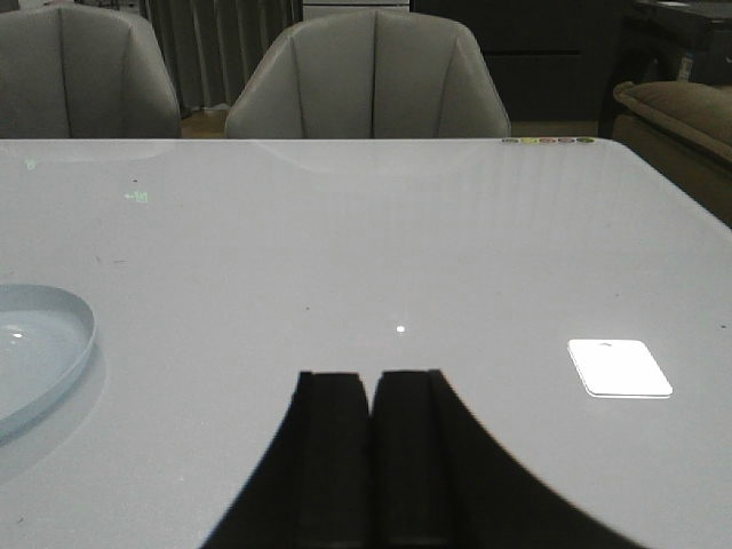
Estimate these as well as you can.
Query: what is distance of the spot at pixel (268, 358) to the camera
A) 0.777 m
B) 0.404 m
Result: B
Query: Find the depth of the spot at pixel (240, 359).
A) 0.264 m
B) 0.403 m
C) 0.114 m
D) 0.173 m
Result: B
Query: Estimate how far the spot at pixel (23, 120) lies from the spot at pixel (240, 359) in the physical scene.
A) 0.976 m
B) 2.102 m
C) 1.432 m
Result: A
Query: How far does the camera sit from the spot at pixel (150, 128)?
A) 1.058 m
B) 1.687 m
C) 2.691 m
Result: A
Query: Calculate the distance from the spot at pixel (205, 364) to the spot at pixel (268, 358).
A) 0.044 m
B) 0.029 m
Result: A
